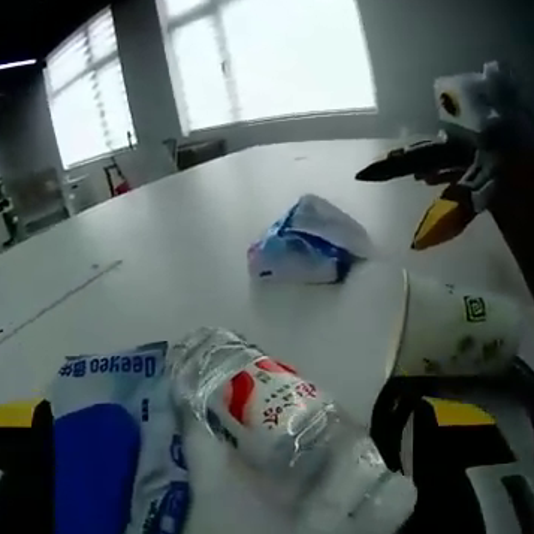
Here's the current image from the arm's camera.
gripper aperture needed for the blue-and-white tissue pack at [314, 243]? about 9.8 centimetres
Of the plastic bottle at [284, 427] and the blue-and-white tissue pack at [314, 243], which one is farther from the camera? the blue-and-white tissue pack
